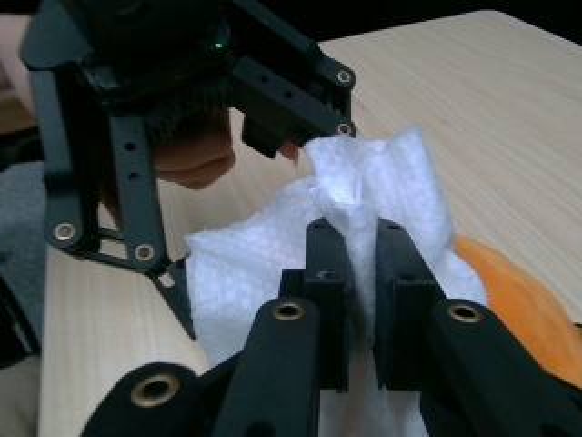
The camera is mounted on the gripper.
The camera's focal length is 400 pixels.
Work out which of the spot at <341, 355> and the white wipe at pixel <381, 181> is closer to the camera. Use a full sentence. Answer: Out of the spot at <341, 355> and the white wipe at pixel <381, 181>, closest to the camera is the spot at <341, 355>.
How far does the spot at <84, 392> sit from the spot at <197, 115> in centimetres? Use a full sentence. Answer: The real-world distance between the spot at <197, 115> and the spot at <84, 392> is approximately 15.5 cm.
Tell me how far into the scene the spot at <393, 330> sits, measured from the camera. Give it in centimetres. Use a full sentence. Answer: From the viewpoint of this photo, the spot at <393, 330> is 7.3 cm away.
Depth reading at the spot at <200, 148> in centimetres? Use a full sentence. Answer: Seen from the camera, the spot at <200, 148> lies at a depth of 17.4 cm.
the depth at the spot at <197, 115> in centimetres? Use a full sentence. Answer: From the viewpoint of this photo, the spot at <197, 115> is 16.7 cm away.
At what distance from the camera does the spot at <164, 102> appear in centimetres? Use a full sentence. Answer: Measured from the camera, the spot at <164, 102> is 13.7 cm away.
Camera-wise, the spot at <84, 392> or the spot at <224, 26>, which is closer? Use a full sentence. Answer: Of the spot at <84, 392> and the spot at <224, 26>, the one in front from the camera's view is the spot at <224, 26>.
